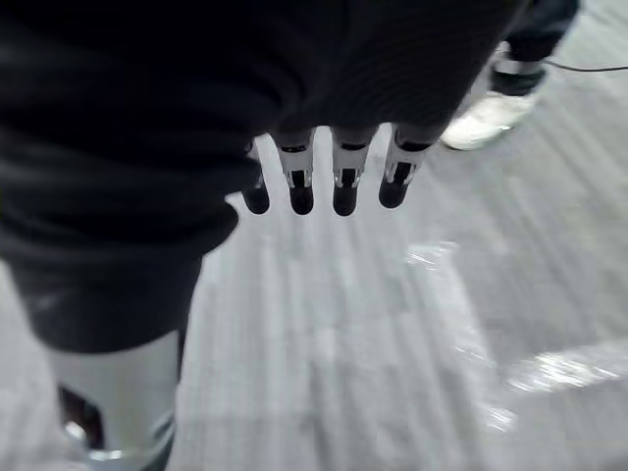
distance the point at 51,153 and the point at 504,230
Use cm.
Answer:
79.6 centimeters.
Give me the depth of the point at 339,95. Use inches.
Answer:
2.8 inches.
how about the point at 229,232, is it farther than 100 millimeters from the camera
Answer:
No.
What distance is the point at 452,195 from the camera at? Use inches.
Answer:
29.2 inches.
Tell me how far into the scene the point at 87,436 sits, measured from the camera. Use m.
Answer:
0.120 meters.
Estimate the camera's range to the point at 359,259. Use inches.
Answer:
28.2 inches.
